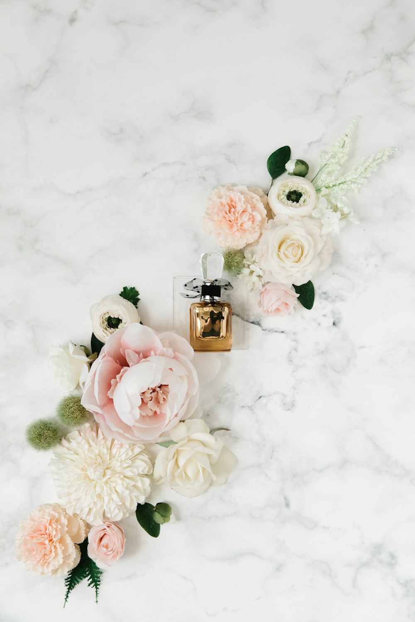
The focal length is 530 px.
Operator: What is the distance between the white chrysanthemum at x=100, y=476 and the cream rose at x=194, y=460, measured point to point, in cm?
Robot: 9.9 cm
Operator: What is the distance between the gold perfume bottle at x=211, y=309 and the peach carnation at x=50, y=540, measured point to point, in cm?
Robot: 29.5 cm
Operator: Estimate the white chrysanthemum's real width, not how big it looks in the image. Use cm.
Robot: 10.9 cm
Operator: Please work out how wide the cream rose at x=194, y=460 is. Use cm.
Robot: 8.2 cm
Operator: Distance of the gold perfume bottle from the lens, in cm?
Robot: 56.6 cm
Operator: The peach carnation at x=50, y=540 — how wide is it in reality, in cm?
Robot: 7.3 cm
Operator: Tell me how wide the gold perfume bottle is. Use cm.
Robot: 4.4 cm
